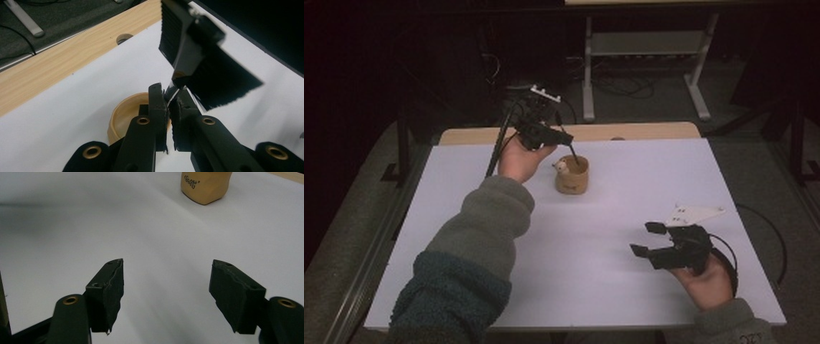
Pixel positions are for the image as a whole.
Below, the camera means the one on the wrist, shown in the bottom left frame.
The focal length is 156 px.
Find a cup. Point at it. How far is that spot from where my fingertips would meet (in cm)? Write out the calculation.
Where the fingertips would meet: at (164, 266), depth ≈ 11.2 cm
Cup: at (205, 184), depth ≈ 24.4 cm
Ahead = object depth − fingertip depth = 24.4 − 11.2 = 13.2 cm
Right of the fingertips ≈ 7.6 cm
Down from the fingertips ≈ -12.2 cm
Distance = √(ahead² + right² + down²) = √(13.2² + 7.6² + (-12.2)²) = 19.5 cm
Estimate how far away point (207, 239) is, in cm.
22.6
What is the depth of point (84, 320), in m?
0.056
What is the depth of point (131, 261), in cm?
21.1
